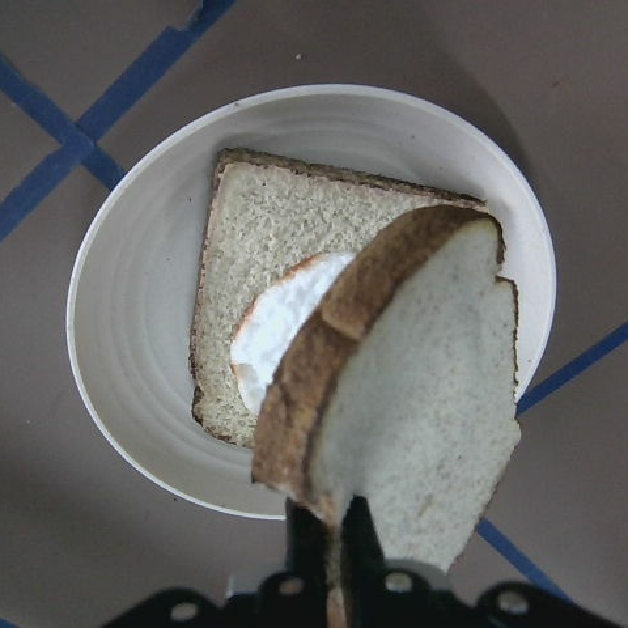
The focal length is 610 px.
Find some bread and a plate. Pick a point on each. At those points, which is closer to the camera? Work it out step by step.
Bread: at (387, 408), depth ≈ 14.8 cm
Plate: at (135, 274), depth ≈ 23.7 cm
Comparison: 14.8 < 23.7
Closer to the camera: bread
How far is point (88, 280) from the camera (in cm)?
22.2
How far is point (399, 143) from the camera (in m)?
0.233
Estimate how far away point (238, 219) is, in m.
0.223
